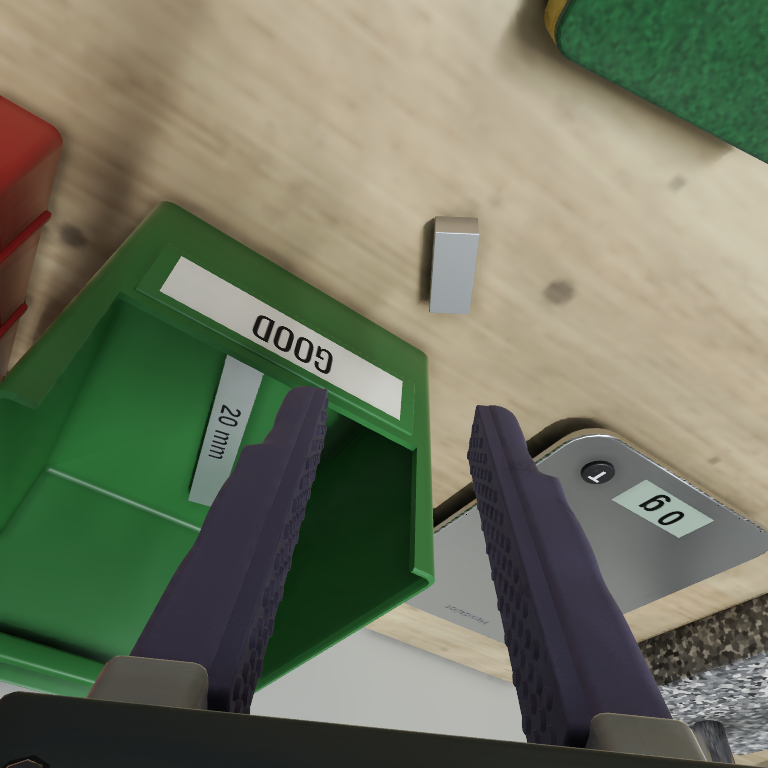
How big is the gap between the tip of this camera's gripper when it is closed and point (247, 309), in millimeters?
93

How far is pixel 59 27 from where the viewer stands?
0.21 metres

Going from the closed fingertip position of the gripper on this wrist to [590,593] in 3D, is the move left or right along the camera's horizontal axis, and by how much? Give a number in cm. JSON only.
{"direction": "right", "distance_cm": 2.9}

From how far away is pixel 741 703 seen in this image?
1.525 feet

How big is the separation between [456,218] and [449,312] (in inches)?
1.61

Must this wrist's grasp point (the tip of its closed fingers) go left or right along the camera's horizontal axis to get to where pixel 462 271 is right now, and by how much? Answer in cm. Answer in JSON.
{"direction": "right", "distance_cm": 2.9}

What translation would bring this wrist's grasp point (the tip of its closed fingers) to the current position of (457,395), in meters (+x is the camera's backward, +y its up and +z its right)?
(-0.146, 0.005, 0.035)

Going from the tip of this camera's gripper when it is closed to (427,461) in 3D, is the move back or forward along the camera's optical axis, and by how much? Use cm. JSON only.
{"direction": "forward", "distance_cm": 7.2}

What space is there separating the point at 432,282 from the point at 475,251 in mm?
23

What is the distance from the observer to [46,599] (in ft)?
1.10

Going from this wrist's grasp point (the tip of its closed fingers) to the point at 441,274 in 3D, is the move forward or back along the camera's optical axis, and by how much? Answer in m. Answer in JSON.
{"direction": "forward", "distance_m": 0.080}

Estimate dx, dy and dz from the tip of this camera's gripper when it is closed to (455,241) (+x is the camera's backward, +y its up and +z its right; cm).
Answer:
(-6.9, 6.9, 2.5)

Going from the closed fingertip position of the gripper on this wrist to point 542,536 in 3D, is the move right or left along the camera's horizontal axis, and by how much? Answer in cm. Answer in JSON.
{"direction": "right", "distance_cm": 2.5}

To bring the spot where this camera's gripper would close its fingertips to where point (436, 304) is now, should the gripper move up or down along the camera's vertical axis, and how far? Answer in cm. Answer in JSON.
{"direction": "up", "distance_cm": 4.6}

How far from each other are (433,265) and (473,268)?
17 millimetres

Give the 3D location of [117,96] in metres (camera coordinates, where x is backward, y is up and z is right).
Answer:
(-0.222, 0.109, -0.101)

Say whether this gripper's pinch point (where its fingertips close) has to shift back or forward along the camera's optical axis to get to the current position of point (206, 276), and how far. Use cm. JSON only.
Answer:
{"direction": "forward", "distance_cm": 5.8}

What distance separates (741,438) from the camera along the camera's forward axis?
1.053 ft

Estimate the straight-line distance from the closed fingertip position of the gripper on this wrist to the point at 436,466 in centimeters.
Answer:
19.4

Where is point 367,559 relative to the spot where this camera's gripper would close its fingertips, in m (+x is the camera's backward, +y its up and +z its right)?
(-0.082, -0.064, -0.011)
